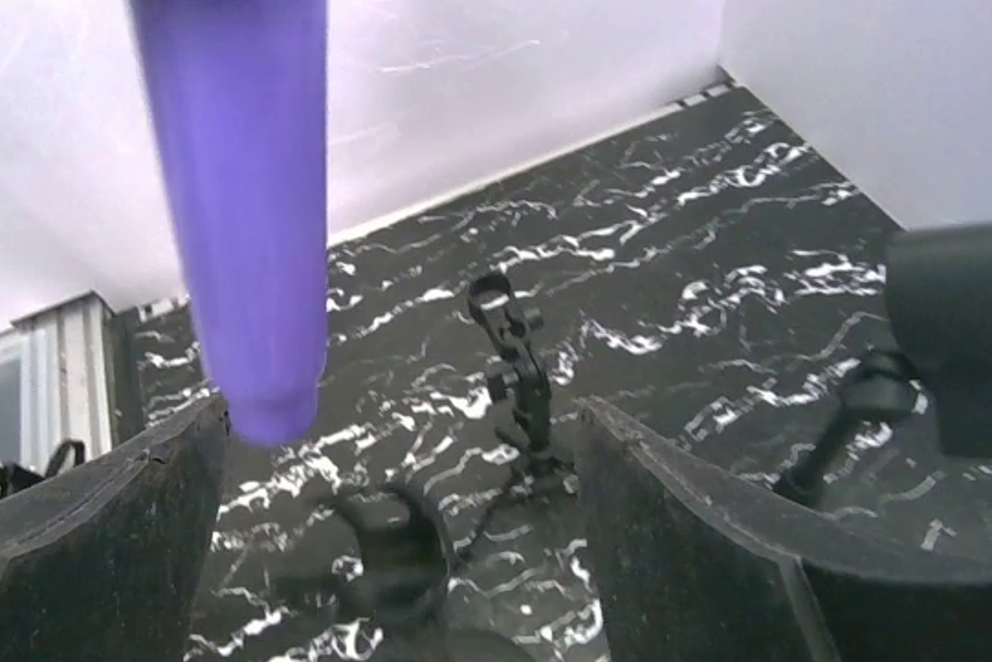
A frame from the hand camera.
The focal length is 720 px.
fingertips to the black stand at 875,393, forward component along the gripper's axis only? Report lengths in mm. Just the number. 75
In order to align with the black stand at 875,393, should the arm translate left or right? right
